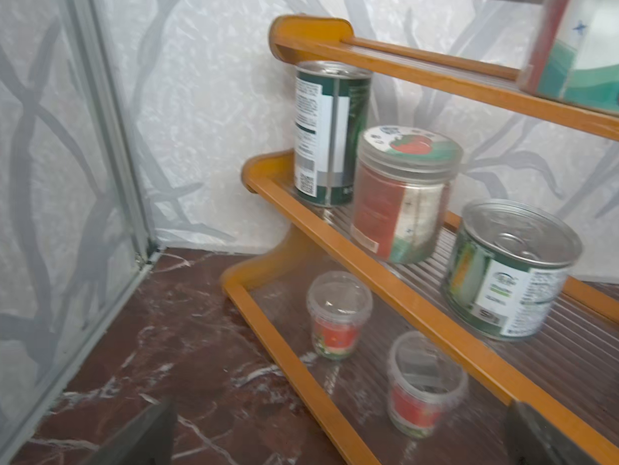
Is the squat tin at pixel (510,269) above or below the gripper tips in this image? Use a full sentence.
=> In the image, the squat tin at pixel (510,269) is above the gripper tips.
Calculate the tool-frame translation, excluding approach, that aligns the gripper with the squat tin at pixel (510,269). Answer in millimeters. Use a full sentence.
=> The in-plane displacement from the gripper axis to the squat tin at pixel (510,269) amounts to 105mm to the right and 23mm down.
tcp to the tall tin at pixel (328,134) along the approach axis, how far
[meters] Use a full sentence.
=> The forward offset of the tall tin at pixel (328,134) from the gripper's fingertips along the gripper's pointing direction is 0.257m.
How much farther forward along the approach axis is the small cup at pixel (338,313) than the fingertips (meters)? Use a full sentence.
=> Along the gripper's pointing direction, the small cup at pixel (338,313) lies ahead of the fingertips by 0.206m.
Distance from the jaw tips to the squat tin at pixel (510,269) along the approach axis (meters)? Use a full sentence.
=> Projected onto the approach axis, the distance from the fingertips to the squat tin at pixel (510,269) comes to 0.109m.
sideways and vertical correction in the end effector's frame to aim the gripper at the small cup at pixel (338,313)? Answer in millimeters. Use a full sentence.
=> To center the small cup at pixel (338,313) on the tool axis, the gripper moves 2mm to the right and 136mm down.
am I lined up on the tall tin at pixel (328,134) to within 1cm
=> Nope
